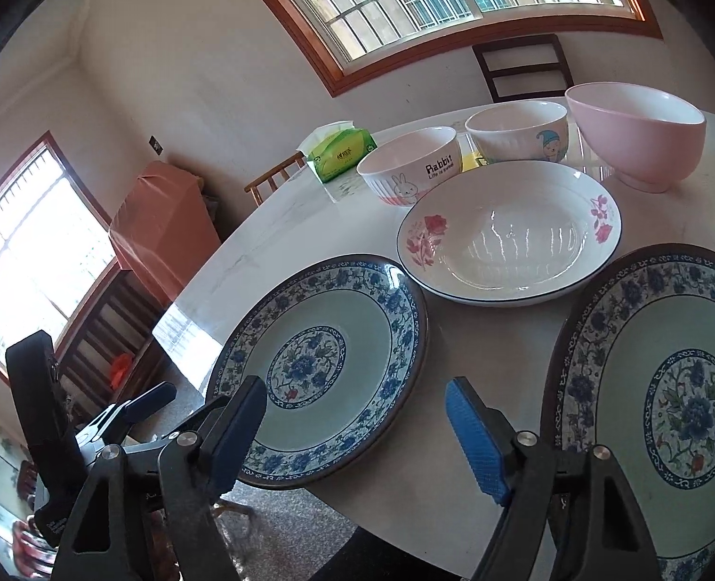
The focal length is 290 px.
(1) In this picture, how far from the camera is the spot at pixel (154, 426)?
Solution: About 141.1 cm.
(2) I need to know which is nearer the camera, the spot at pixel (296, 107) or the spot at pixel (392, 384).
Solution: The spot at pixel (392, 384), I think.
(3) Which is nearest the camera out of the spot at pixel (363, 487) and the spot at pixel (380, 94)?
Solution: Pretty sure it's the spot at pixel (363, 487).
(4) What distance is the spot at pixel (397, 431) from the camera at?
Solution: 14.1 cm from the camera.
(5) What's the 3D distance the spot at pixel (392, 384) to the spot at pixel (154, 426)?
Solution: Around 203.3 cm, point to point.
(6) What's the camera depth reading for the spot at pixel (361, 115)?
Solution: The camera is 118.7 cm from the spot at pixel (361, 115).
